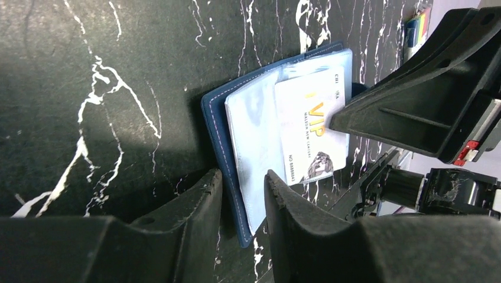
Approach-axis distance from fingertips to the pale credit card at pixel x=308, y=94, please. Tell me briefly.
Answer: 5.8 cm more.
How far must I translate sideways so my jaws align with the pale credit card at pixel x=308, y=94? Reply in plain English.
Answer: 4.6 cm right to line up with the pale credit card at pixel x=308, y=94.
